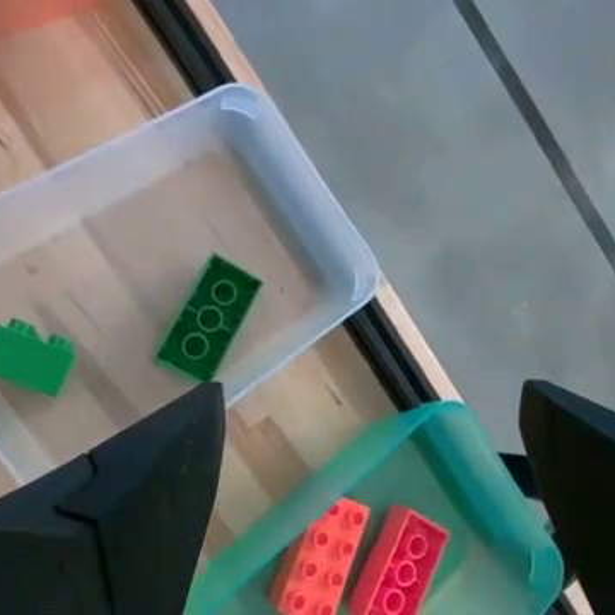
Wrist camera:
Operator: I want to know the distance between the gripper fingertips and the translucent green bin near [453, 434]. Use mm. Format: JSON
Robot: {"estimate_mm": 221}
